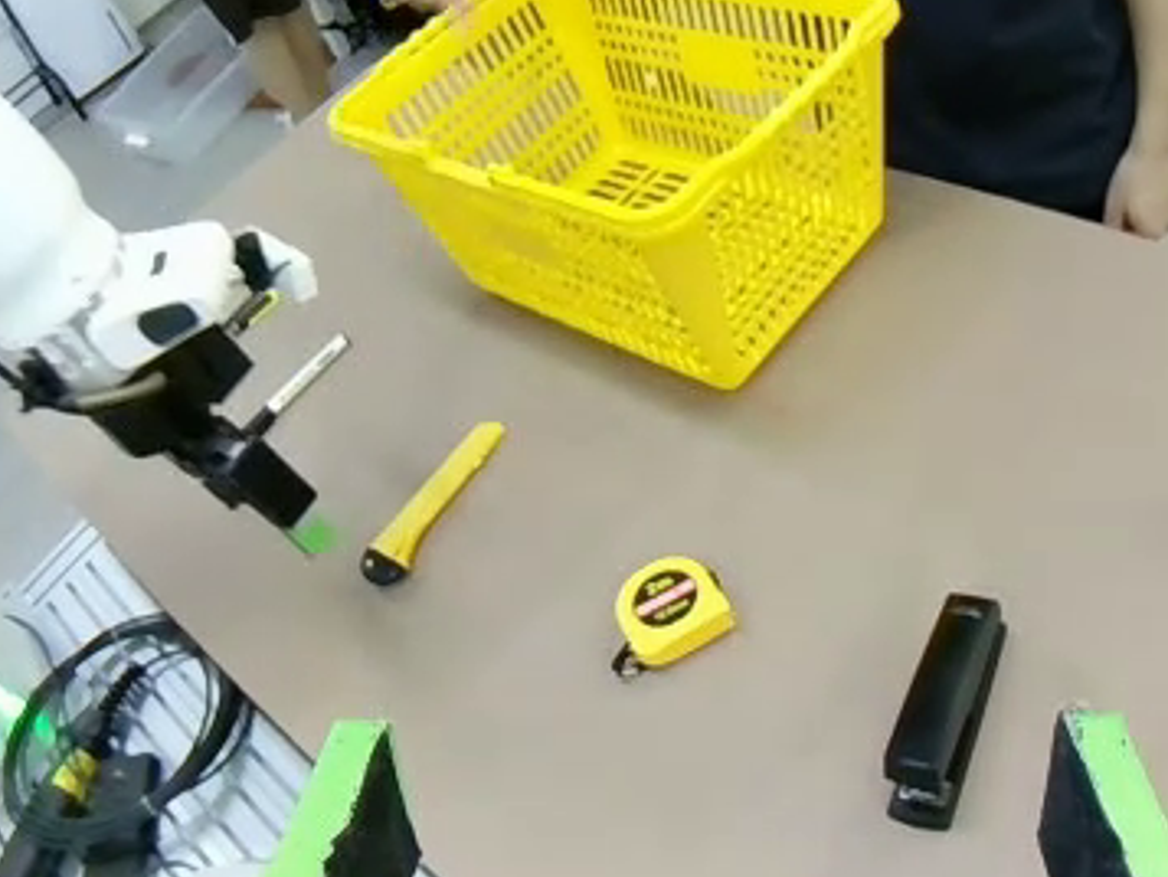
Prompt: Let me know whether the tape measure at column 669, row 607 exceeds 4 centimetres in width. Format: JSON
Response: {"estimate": true}

